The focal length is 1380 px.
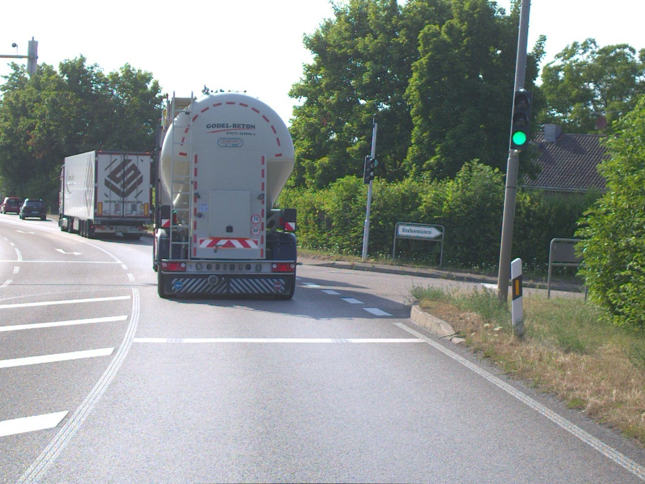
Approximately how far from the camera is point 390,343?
17.0m

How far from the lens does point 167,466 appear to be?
333 inches

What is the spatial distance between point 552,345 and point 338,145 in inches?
1570

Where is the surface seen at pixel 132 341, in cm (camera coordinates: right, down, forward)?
(-230, 119, 1670)

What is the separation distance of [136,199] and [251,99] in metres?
37.3

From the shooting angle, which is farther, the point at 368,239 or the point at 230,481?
the point at 368,239

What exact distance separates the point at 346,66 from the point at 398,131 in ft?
16.3

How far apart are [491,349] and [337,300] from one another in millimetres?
9461

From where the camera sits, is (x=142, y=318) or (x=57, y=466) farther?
(x=142, y=318)

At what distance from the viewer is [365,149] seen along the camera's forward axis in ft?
170

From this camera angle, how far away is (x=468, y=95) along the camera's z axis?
47.5 meters

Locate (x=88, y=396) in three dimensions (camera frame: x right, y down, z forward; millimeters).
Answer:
(-1986, 1298, 11681)

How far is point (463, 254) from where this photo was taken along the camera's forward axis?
43.1 metres

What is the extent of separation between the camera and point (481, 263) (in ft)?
141

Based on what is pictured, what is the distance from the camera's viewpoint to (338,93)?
57291 millimetres

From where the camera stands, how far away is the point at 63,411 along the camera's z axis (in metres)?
10.8

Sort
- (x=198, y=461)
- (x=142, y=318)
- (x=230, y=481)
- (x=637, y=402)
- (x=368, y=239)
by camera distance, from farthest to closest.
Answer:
(x=368, y=239)
(x=142, y=318)
(x=637, y=402)
(x=198, y=461)
(x=230, y=481)

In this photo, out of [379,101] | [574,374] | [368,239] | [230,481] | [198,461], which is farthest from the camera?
[379,101]

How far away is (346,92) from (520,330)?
128 feet

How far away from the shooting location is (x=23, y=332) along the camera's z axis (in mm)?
17776

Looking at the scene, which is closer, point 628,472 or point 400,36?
point 628,472

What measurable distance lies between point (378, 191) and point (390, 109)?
7750 millimetres

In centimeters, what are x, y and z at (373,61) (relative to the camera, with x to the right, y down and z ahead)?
(200, -699, 5404)
